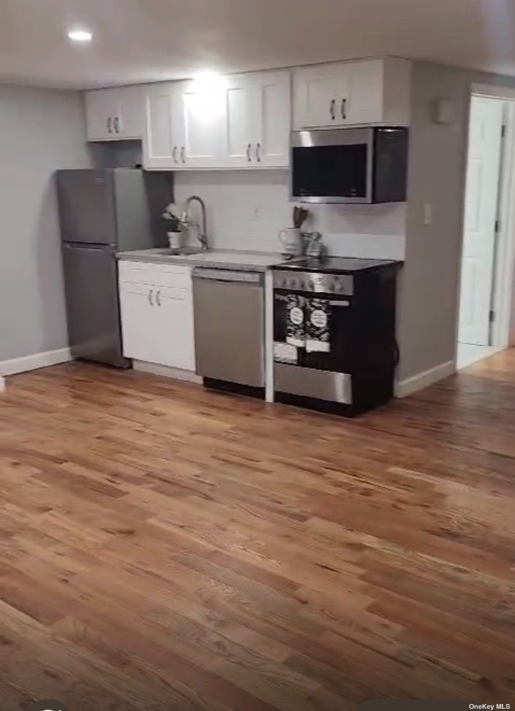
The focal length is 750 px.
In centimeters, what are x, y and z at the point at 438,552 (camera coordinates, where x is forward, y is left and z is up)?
(302, -73, -79)

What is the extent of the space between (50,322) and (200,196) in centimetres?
157

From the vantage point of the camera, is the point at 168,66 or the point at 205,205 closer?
the point at 168,66

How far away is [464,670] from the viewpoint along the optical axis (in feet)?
7.57

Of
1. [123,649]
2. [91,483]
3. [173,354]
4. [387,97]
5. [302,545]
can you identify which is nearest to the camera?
[123,649]

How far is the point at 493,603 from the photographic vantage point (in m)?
2.66

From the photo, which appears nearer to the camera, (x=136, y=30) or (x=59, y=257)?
(x=136, y=30)

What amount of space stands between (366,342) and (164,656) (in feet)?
8.69

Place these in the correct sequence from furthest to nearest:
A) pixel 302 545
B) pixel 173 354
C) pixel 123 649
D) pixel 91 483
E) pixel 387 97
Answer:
pixel 173 354 > pixel 387 97 > pixel 91 483 > pixel 302 545 > pixel 123 649

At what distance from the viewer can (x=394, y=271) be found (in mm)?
4816

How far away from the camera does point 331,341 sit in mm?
4613

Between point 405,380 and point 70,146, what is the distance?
10.6ft

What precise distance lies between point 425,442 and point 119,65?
2.92 metres

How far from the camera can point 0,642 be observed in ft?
8.15

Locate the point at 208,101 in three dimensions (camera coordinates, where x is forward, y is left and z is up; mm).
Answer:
(5270, 346, 1779)

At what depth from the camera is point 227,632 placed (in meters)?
2.52

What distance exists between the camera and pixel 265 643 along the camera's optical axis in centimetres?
246

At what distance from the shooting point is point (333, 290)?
4516mm

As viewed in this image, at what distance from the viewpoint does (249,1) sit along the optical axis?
2.93 meters

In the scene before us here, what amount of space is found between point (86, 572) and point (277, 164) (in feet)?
10.1

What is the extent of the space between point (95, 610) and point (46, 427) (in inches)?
84.2

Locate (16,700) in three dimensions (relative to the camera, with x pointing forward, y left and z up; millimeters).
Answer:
(2213, 709, -1015)
